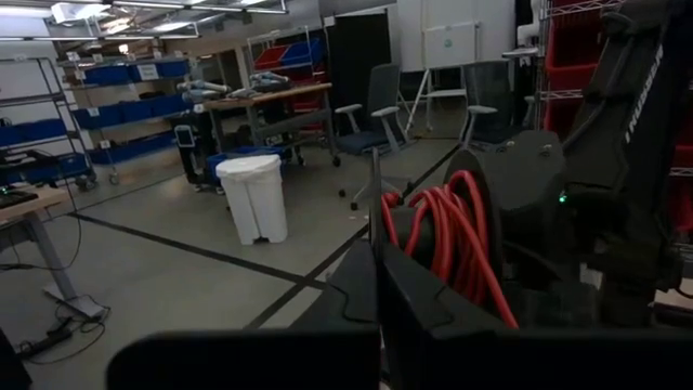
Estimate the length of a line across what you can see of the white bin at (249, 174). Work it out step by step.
True size ≈ 37.8 cm
Edge pixels: (228, 202), (281, 197)
Size in pixels = √((281 − 228)² + (202 − 197)²) = 53 px
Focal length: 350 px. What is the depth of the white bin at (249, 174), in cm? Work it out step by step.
Depth = focal length × true size / size in pixels = 350 × 37.8 / 53 = 249.6 cm
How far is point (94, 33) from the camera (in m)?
5.24
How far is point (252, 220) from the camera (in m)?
2.56
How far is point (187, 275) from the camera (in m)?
2.31
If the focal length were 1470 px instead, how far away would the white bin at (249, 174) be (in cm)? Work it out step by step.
Depth = focal length × true size / size in pixels = 1470 × 37.8 / 53 = 1048.4 cm
